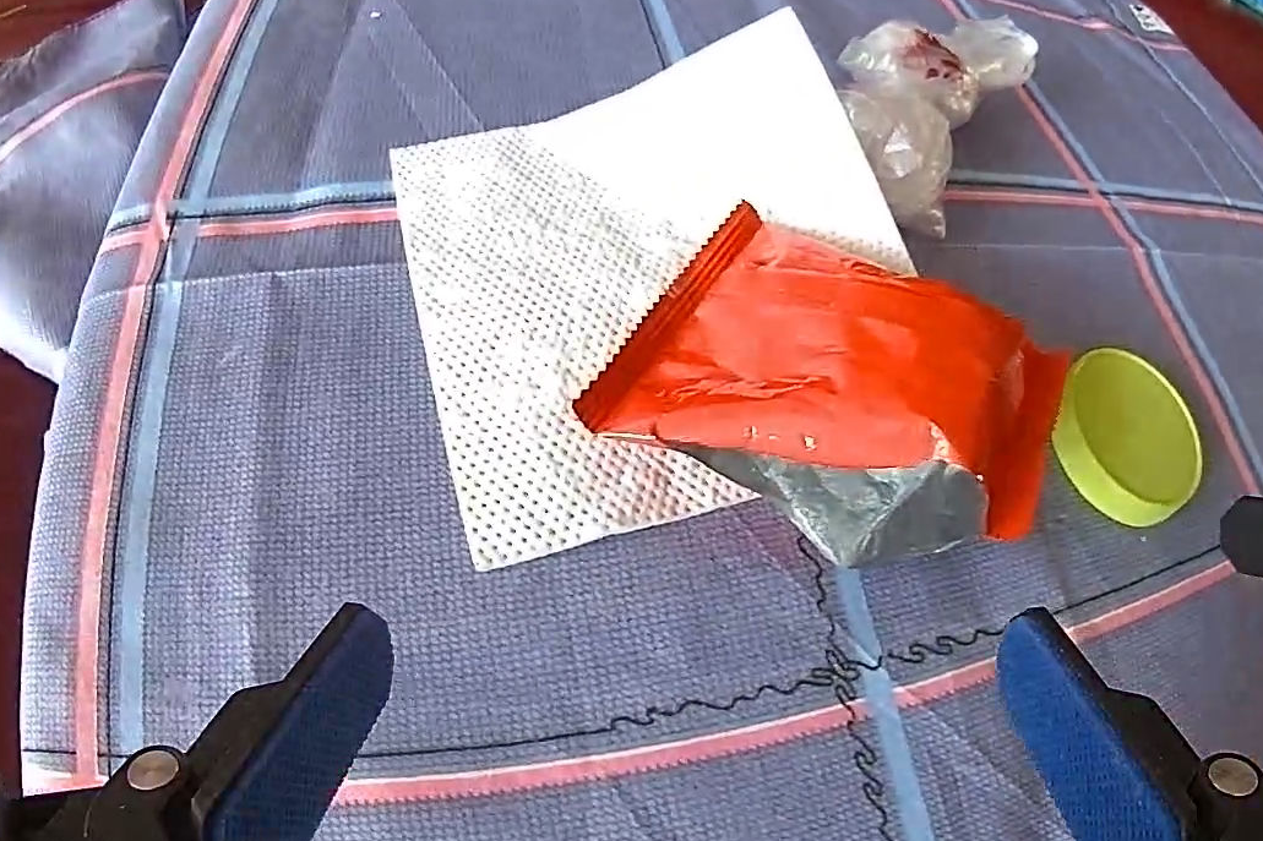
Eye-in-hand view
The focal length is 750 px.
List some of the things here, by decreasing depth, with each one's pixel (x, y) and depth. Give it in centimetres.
crumpled clear plastic bag: [912, 83]; 23.0 cm
white paper towel: [534, 254]; 19.6 cm
yellow-green plastic lid: [1126, 438]; 19.4 cm
red plastic package: [889, 414]; 14.8 cm

